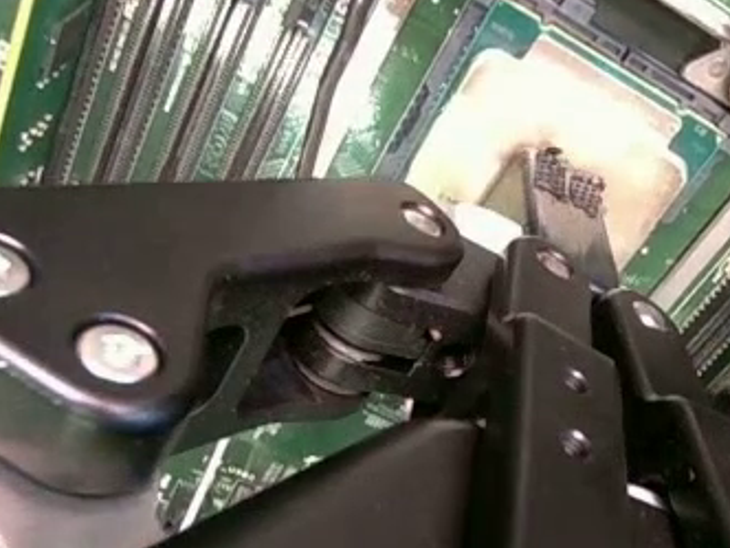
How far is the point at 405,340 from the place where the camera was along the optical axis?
4.65 inches

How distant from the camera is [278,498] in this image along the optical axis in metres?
0.075

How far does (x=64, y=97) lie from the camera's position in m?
0.158

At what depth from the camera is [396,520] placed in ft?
0.250

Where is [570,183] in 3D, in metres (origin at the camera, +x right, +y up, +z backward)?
(0.035, 0.015, -0.149)

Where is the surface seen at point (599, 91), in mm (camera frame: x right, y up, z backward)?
(38, 30, -142)

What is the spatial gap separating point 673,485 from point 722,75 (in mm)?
77

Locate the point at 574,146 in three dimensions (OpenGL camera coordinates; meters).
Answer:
(0.036, 0.022, -0.147)

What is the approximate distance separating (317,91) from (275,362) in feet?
0.188

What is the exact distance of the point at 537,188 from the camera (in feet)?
0.483

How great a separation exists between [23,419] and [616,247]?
0.112 metres

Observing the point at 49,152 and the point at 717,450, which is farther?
the point at 49,152

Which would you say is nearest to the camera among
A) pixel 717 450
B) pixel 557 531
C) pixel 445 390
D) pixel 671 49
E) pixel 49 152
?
pixel 557 531

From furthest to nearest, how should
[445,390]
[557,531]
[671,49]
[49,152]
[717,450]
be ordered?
1. [49,152]
2. [671,49]
3. [445,390]
4. [717,450]
5. [557,531]

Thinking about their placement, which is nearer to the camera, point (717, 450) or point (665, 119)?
point (717, 450)

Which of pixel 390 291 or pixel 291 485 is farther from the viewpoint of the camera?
pixel 390 291

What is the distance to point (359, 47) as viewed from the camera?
15.0 cm

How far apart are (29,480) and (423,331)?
0.188 feet

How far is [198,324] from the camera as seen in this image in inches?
3.28

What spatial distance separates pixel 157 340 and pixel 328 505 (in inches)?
0.82

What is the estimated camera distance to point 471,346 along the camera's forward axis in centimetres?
12.2

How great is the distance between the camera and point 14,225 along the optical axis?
0.083 m

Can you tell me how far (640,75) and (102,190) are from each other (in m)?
0.089
